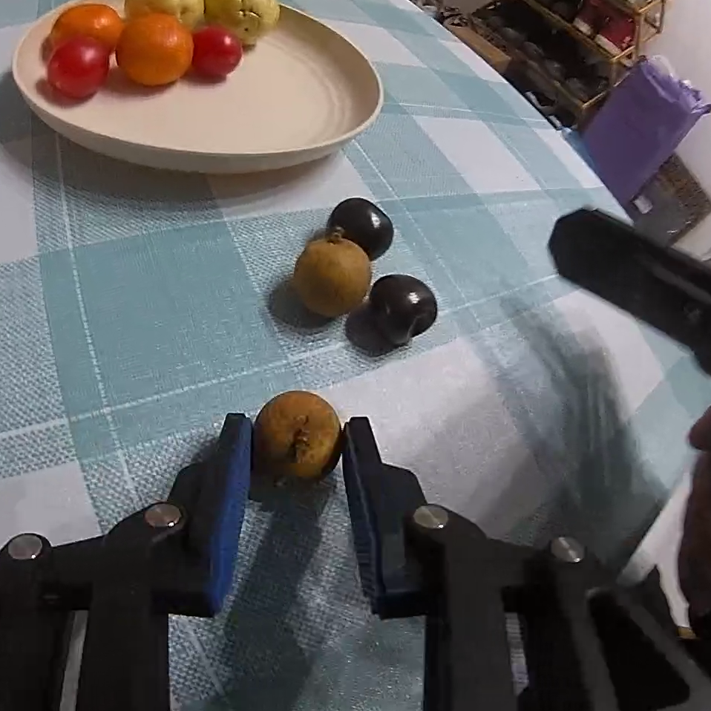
Q: If the aim is to nudge the green-yellow fruit @ (241, 1) so it ends up further from the small dark fruit @ (402, 303), should the gripper contact the green-yellow fruit @ (241, 1) on its left or right side from the camera's perspective? Answer in JSON.
A: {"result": "right"}
Q: Would pulling the green-yellow fruit @ (241, 1) toward the small dark fruit @ (402, 303) mean dragging it to the left in the image? Answer in JSON.
A: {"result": "no"}
